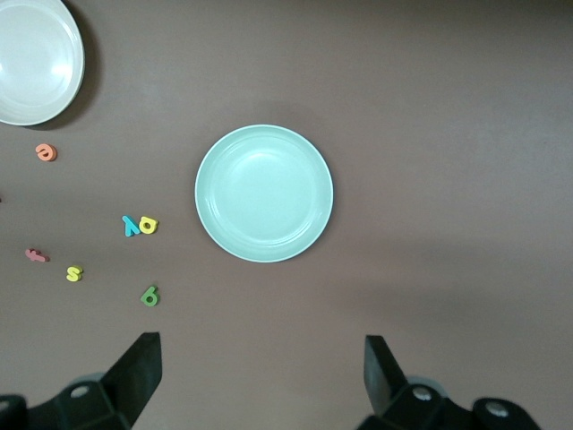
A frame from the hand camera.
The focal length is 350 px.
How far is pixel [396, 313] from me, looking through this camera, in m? 0.539
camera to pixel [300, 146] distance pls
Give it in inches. 19.3
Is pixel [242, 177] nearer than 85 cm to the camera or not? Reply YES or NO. YES
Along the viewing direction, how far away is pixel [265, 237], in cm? 52.6
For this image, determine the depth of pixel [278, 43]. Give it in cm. 48.4
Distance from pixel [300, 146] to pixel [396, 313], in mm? 296
